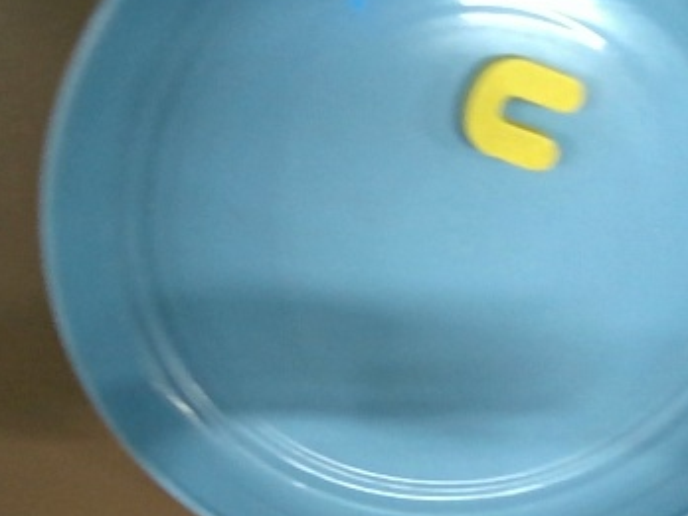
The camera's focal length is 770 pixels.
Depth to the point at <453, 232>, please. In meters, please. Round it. about 0.19 meters
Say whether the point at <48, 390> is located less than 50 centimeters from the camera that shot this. yes
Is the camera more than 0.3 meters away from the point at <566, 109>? no
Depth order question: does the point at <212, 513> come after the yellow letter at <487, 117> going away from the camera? yes
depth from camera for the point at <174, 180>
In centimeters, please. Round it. about 19 centimeters
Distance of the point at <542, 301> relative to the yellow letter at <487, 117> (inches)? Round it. about 2 inches
